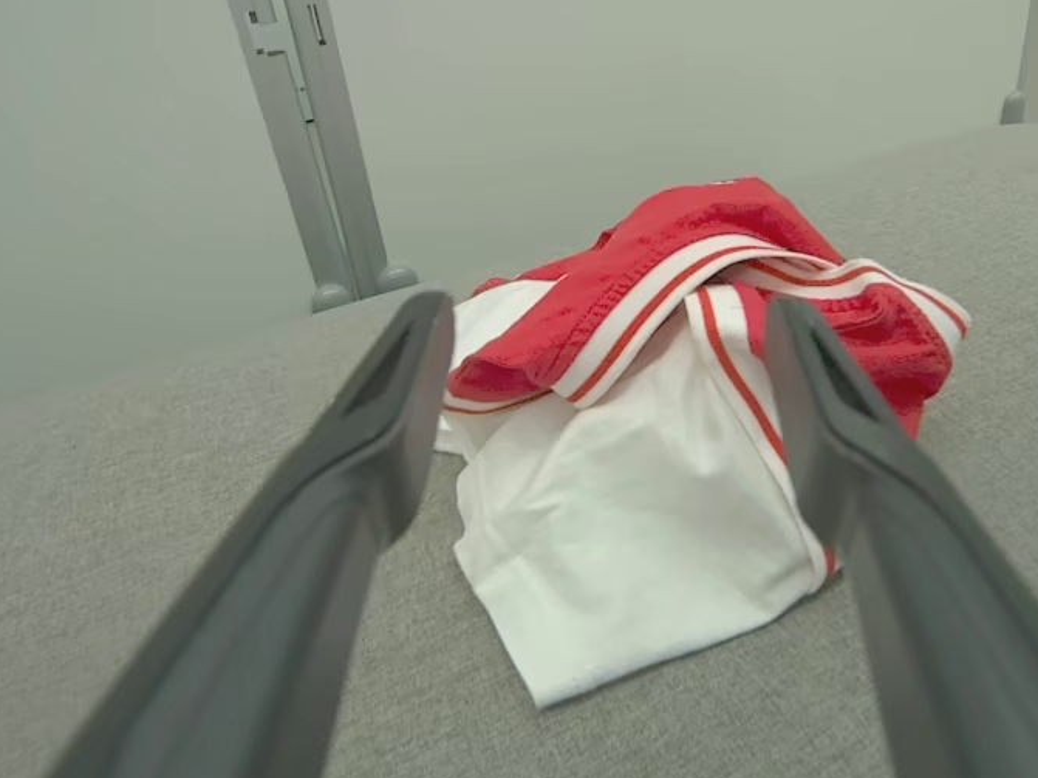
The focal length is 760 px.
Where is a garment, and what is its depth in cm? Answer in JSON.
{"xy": [636, 549], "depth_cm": 23.4}
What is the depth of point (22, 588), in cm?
26.7
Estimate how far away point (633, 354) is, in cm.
25.3
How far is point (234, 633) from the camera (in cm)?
6.0
